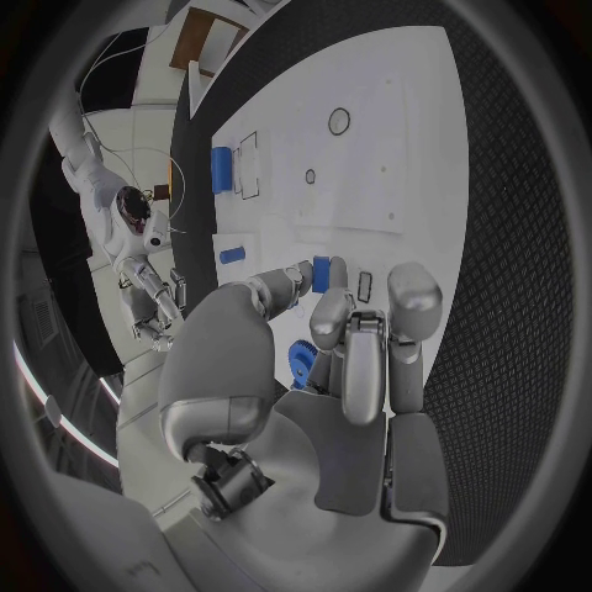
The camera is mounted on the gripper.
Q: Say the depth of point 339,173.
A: 146 mm
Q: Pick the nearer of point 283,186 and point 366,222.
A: Point 366,222
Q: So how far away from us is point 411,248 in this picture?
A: 122 mm
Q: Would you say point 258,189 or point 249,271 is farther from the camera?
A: Point 249,271
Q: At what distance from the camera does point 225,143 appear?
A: 257 mm
